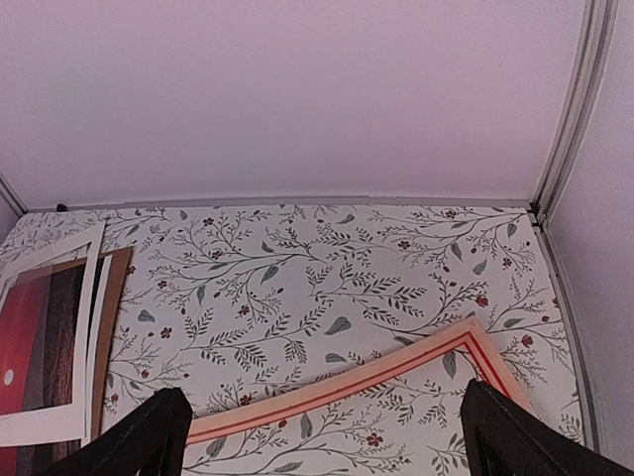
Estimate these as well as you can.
<question>camera distance: the spot at pixel (x=380, y=296) less than the spot at pixel (x=165, y=428)?</question>
<answer>no</answer>
<question>camera distance: the spot at pixel (x=441, y=93) less than the spot at pixel (x=369, y=408)?</question>
<answer>no</answer>
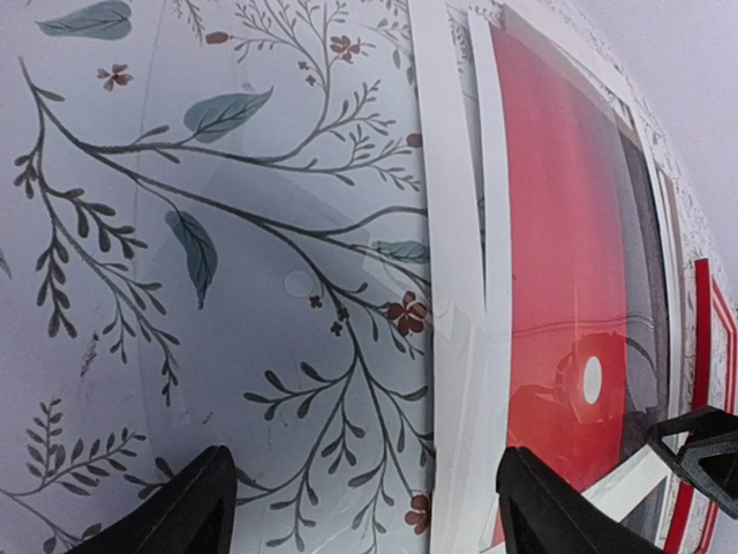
<question>camera distance: the spot at pixel (x=671, y=130) less than the spot at pixel (x=550, y=197)?</question>
<answer>no</answer>
<question>camera distance: the spot at pixel (x=641, y=210) less than the spot at pixel (x=256, y=305)?</question>
<answer>no</answer>
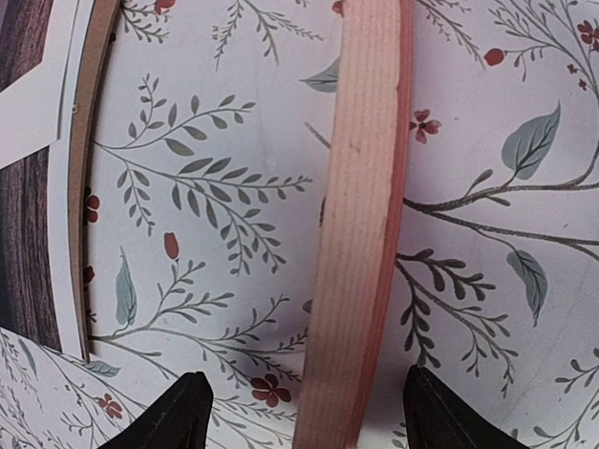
<question>camera distance: the spot at pixel (x=41, y=234) less than the spot at pixel (x=464, y=230)?</question>
<answer>no</answer>
<question>camera distance: the spot at pixel (x=512, y=224) less than the spot at pixel (x=88, y=397)?</question>
<answer>yes</answer>
